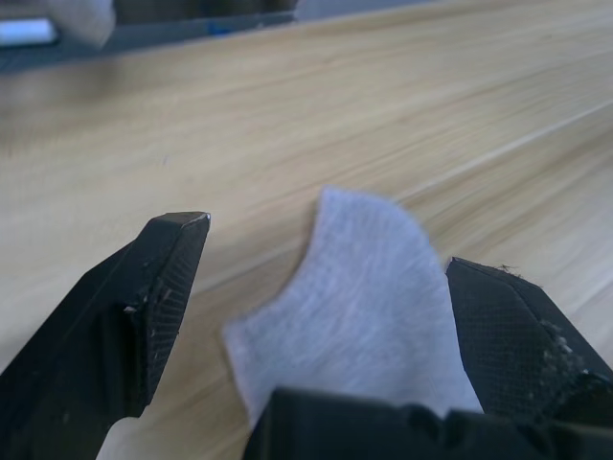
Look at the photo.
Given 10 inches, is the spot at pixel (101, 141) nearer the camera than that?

Yes

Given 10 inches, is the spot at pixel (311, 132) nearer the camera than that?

Yes

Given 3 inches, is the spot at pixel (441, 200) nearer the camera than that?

No

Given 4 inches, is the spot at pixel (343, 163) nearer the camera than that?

No

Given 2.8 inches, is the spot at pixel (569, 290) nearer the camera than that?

No

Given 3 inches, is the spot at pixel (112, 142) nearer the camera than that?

No

